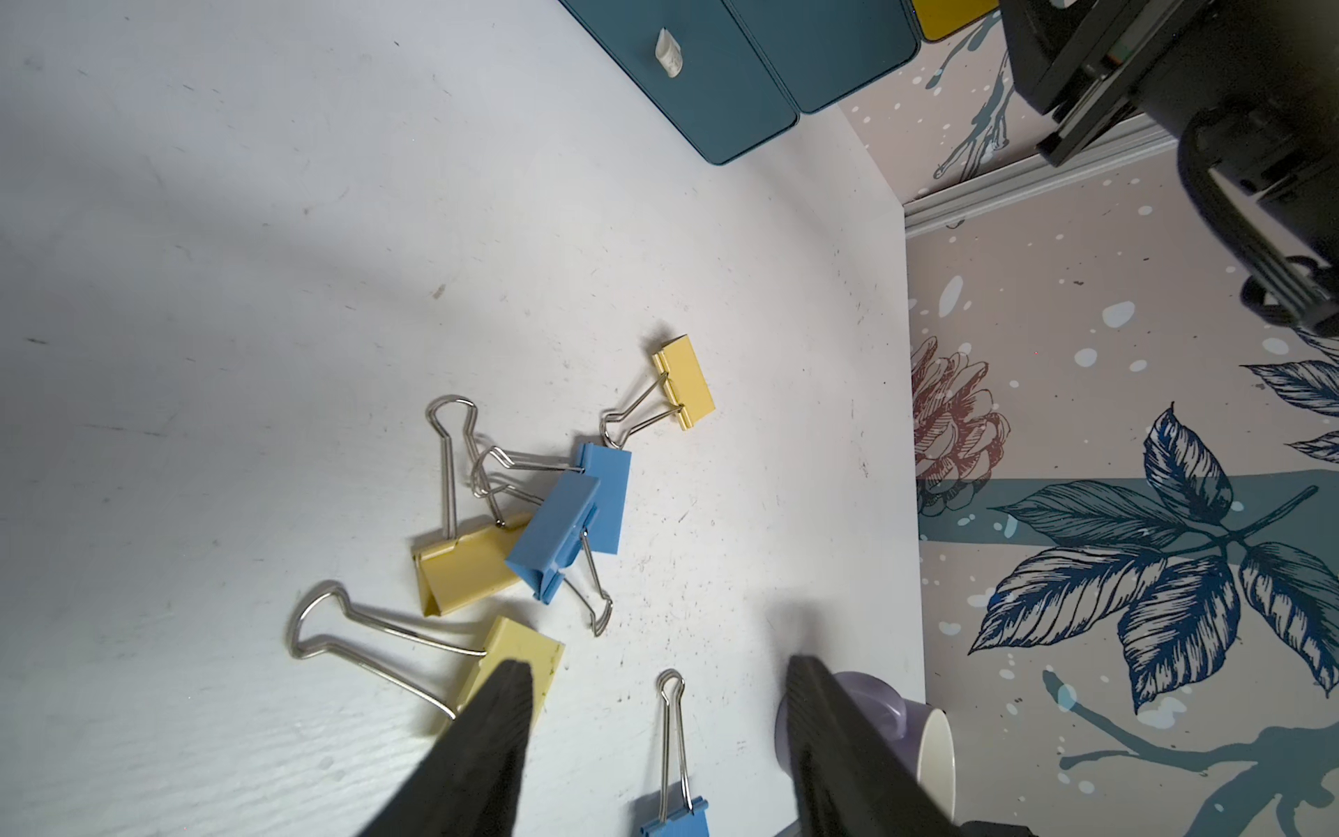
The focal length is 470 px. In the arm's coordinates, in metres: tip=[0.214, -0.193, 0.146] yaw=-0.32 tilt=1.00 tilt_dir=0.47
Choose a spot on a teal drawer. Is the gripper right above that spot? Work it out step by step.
Teal drawer: pixel (722, 100)
Where the gripper would land: (407, 589)
Error right in the picture ≈ 0.157 m
Error up in the picture ≈ 0.276 m
Picture right, in the arm's axes = (cos(yaw), sin(yaw)) = (cos(-0.32), sin(-0.32)) = (0.949, -0.315)
Picture up, in the arm's axes = (-sin(yaw), cos(yaw)) = (0.315, 0.949)
Move = error right × picture right + error up × picture up = 0.157 × (0.949, -0.315) + 0.276 × (0.315, 0.949) = (0.236, 0.212) m
Target = tip + move = (0.214, -0.193) + (0.236, 0.212) = (0.450, 0.019) m
Distance to move = √(0.236² + 0.212²) = 0.317 m
Lined up (within 0.02 m)? 0.317 ≥ 0.02, so no
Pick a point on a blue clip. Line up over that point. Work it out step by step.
Blue clip: pixel (607, 463)
Where the gripper would land: (407, 589)
Error right in the picture ≈ 0.089 m
Error up in the picture ≈ 0.049 m
Picture right, in the arm's axes = (cos(yaw), sin(yaw)) = (cos(-0.32), sin(-0.32)) = (0.949, -0.315)
Picture up, in the arm's axes = (-sin(yaw), cos(yaw)) = (0.315, 0.949)
Move = error right × picture right + error up × picture up = 0.089 × (0.949, -0.315) + 0.049 × (0.315, 0.949) = (0.100, 0.018) m
Target = tip + move = (0.214, -0.193) + (0.100, 0.018) = (0.314, -0.175) m
Distance to move = √(0.100² + 0.018²) = 0.102 m
Lined up to begin with (within 0.02 m)? 0.102 ≥ 0.02, so no
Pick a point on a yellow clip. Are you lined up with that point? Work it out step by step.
Yellow clip: pixel (676, 358)
Where the gripper would land: (407, 589)
Error right in the picture ≈ 0.142 m
Error up in the picture ≈ 0.112 m
Picture right, in the arm's axes = (cos(yaw), sin(yaw)) = (cos(-0.32), sin(-0.32)) = (0.949, -0.315)
Picture up, in the arm's axes = (-sin(yaw), cos(yaw)) = (0.315, 0.949)
Move = error right × picture right + error up × picture up = 0.142 × (0.949, -0.315) + 0.112 × (0.315, 0.949) = (0.170, 0.062) m
Target = tip + move = (0.214, -0.193) + (0.170, 0.062) = (0.384, -0.131) m
Distance to move = √(0.170² + 0.062²) = 0.181 m
Lined up (within 0.02 m)? 0.181 ≥ 0.02, so no
